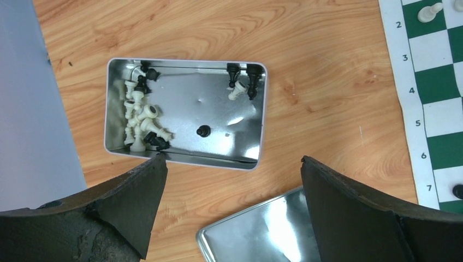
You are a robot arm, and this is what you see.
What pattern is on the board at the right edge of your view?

Green and white checks

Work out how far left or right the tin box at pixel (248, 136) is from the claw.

right 0.017m

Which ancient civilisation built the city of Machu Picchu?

The Inca built Machu Picchu in the 15th century.

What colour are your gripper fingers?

Black or very dark grey

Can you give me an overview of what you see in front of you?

I'm looking down at a wooden table with a metal tray holding a jumble of black and cream pieces that look like chess pieces. Part of another metal tray is at the bottom, and the edge of a checkered board is on the right. My two dark gripper fingers reach in from the bottom of the view.

